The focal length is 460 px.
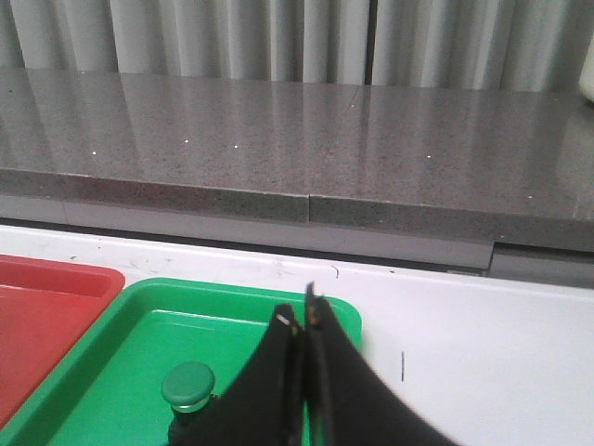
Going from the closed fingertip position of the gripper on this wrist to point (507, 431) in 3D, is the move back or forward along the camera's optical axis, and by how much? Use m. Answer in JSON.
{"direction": "forward", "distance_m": 0.264}

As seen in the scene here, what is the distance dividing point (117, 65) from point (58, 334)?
2.863 feet

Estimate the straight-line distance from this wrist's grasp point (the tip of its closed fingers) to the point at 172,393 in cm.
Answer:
24.3

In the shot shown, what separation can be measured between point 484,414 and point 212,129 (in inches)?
23.13

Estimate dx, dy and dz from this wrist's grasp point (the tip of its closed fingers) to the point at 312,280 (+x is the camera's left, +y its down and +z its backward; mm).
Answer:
(-20, 52, -450)

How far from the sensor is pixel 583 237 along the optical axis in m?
0.513

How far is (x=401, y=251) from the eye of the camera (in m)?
0.588

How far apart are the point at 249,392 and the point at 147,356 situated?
0.415 meters

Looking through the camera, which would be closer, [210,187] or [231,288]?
[231,288]

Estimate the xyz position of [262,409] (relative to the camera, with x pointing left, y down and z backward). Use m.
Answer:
(0.005, 0.030, -0.070)

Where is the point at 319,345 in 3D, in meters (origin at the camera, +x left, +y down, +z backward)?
(-0.005, 0.026, -0.090)

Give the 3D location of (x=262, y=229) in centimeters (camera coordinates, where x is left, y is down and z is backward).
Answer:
(4.3, 2.2, -61.2)

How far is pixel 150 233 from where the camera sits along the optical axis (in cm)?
65.6

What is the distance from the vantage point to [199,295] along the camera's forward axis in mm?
500

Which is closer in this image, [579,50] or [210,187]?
[210,187]

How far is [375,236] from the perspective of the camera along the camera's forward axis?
584 millimetres

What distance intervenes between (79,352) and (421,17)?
0.913m

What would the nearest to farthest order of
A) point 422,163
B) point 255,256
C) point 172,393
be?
point 172,393 < point 255,256 < point 422,163

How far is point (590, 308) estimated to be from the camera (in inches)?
20.20

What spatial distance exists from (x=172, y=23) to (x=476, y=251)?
34.06 inches

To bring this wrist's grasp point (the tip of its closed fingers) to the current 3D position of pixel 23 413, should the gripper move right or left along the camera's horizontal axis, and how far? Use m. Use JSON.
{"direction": "left", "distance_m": 0.211}

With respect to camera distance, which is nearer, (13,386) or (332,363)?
(332,363)

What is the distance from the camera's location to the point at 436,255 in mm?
581

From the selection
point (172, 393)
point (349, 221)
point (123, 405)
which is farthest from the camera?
point (349, 221)

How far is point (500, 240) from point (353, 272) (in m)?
0.177

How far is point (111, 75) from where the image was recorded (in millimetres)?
1131

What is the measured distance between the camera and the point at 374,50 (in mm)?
1022
